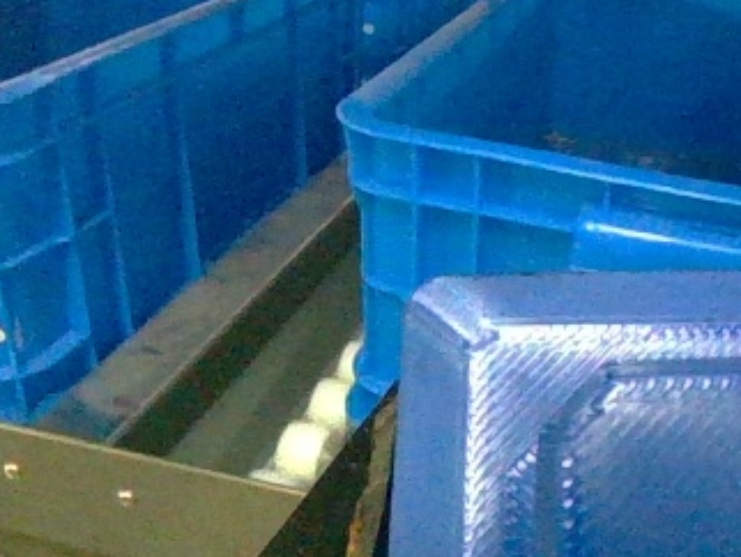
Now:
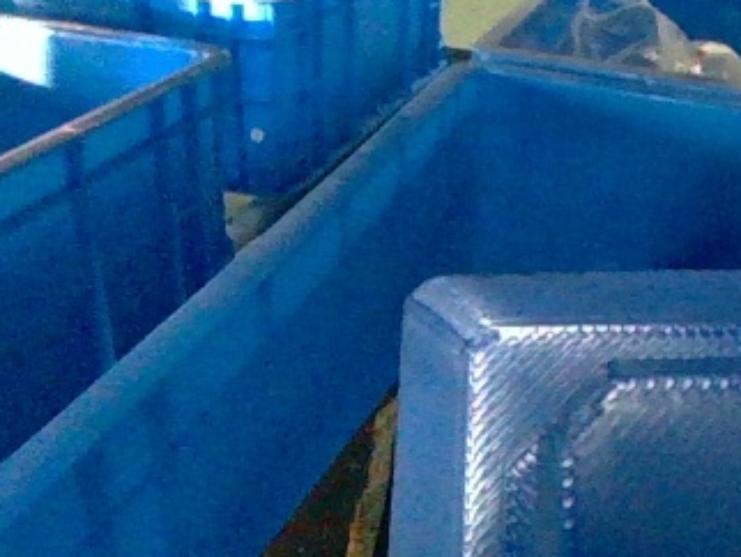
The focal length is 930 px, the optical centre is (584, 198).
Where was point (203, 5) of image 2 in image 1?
out of view
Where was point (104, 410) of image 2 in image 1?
[394, 79]
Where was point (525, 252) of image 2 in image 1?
[590, 104]
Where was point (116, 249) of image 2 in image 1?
[303, 74]
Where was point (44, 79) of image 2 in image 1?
out of view
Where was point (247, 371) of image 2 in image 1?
[446, 100]
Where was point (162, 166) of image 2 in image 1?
[329, 20]
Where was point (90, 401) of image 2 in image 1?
[384, 75]
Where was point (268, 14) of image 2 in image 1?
out of view
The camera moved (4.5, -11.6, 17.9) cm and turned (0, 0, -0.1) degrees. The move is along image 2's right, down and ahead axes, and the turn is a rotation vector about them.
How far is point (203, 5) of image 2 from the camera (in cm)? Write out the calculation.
Same point in image 1: out of view, so can't triangulate
Depth ~ 66.4 cm
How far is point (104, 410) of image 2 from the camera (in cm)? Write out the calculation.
Same point in image 1: (394, 79)
Lens distortion: small
Corrected for the turn = (394, 79) rotated by (0, 0, 0.1) degrees = (394, 79)
Disparity in y = 79 - 410 = -331 px
Pixels from centre = 79 - 198 = -119 px
Depth = (focal length * move down - pixels from centre * move ahead) / disparity = (930 * (-11.6) - (-119) * 17.9) / (-331) = (-10788 - (-2130.1)) / (-331) = -8657.9 / (-331) = 26.2 cm
